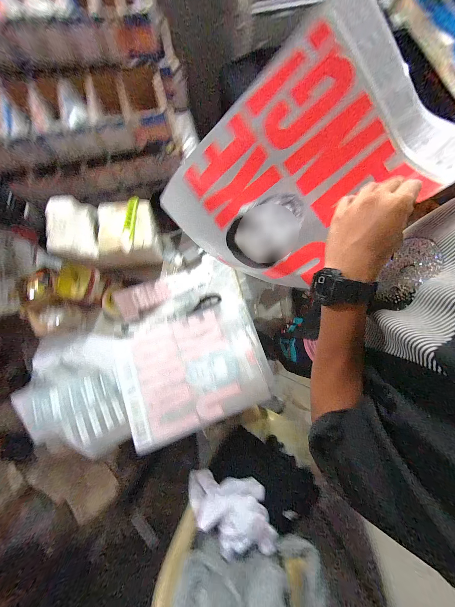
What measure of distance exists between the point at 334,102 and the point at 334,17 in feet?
0.269

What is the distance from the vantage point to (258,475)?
697 millimetres

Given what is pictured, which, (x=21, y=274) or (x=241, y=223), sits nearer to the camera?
(x=241, y=223)

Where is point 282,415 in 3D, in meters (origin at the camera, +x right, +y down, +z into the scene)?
(0.232, 0.472, 0.832)

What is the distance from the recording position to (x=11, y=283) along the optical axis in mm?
581

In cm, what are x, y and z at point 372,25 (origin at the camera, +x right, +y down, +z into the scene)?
(17.0, -32.6, 23.1)

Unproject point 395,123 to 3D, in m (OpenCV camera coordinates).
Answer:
(0.215, -0.230, 0.251)

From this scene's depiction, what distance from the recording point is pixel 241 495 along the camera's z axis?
2.095 feet

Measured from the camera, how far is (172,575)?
0.507 metres

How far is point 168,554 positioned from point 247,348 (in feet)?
2.020

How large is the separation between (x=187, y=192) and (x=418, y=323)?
0.361 m

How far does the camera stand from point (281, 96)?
0.268 metres

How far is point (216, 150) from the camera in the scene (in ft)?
1.014

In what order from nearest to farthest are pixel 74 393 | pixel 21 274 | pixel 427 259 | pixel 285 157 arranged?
1. pixel 427 259
2. pixel 285 157
3. pixel 74 393
4. pixel 21 274

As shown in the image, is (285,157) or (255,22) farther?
(255,22)

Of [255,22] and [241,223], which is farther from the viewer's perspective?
[255,22]

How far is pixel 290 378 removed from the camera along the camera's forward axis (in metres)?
1.232

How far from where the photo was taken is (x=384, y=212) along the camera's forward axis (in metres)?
0.198

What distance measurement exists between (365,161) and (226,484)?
0.922 meters

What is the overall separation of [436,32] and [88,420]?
53.90 inches

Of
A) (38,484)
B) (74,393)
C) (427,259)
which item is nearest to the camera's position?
(427,259)

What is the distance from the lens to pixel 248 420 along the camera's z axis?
0.812m

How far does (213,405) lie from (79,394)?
1.143 ft
